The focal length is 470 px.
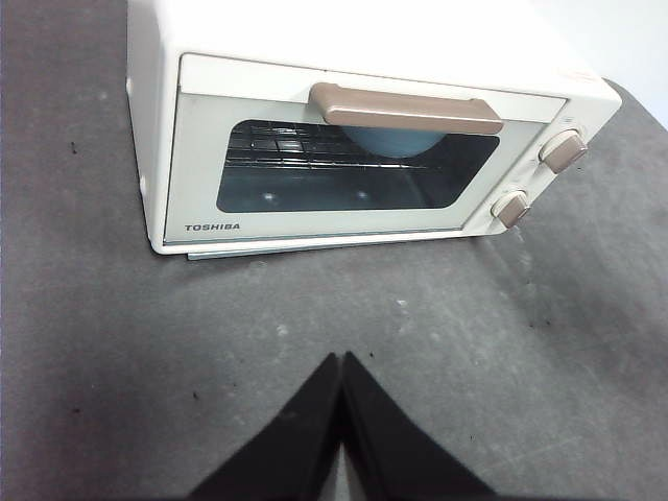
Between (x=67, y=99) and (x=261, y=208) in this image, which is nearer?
(x=261, y=208)

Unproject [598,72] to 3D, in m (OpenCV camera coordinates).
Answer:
(0.570, -0.396, 1.057)

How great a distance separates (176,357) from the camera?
352mm

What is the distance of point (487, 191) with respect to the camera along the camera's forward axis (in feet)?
1.494

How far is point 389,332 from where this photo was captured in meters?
0.431

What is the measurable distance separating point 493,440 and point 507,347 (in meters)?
0.102

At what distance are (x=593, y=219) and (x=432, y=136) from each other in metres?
0.415

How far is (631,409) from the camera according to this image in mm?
470

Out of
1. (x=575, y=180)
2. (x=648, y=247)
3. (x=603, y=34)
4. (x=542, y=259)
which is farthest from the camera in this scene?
(x=603, y=34)

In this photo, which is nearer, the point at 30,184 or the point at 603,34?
the point at 30,184

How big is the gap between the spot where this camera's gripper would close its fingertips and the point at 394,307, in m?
0.333

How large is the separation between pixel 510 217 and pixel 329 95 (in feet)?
0.872

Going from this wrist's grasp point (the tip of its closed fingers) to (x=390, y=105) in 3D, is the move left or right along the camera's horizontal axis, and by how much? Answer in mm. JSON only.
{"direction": "right", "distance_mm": 29}

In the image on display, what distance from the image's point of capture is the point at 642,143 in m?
0.909

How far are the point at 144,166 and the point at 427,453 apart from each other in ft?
1.141

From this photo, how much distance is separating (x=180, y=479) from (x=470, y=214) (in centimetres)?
34.6

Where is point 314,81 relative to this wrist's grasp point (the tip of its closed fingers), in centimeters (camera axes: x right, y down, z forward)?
(-1.7, -13.0, 16.0)

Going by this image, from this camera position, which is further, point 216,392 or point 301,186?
point 301,186

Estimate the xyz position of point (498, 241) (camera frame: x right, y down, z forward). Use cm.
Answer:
(18.7, -1.1, 56.7)

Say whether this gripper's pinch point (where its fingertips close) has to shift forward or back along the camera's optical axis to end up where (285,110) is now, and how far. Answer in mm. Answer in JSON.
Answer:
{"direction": "forward", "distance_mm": 173}

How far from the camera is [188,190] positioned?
0.329m

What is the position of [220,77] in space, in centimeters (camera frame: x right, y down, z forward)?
(-6.6, -9.5, 26.1)

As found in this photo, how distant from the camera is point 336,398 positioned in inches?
4.02

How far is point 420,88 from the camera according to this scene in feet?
1.013

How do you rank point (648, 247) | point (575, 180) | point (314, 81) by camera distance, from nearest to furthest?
point (314, 81) → point (648, 247) → point (575, 180)

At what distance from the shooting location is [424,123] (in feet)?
0.994

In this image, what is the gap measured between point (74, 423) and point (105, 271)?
0.120m
